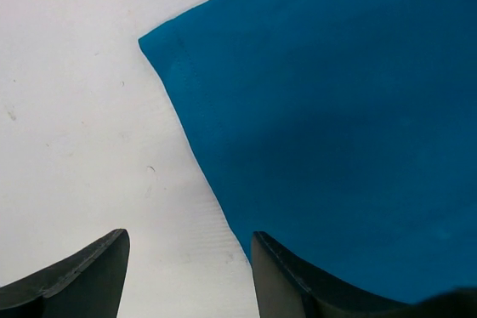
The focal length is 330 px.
[request] In the photo, does the cloth seen at (325, 103) appear to the left of the hand? True or false?
[reply] False.
[request] Is the cloth seen at (325, 103) still farther away than 4.7 inches along the line the tool tip is pointing? True or false?
[reply] False.
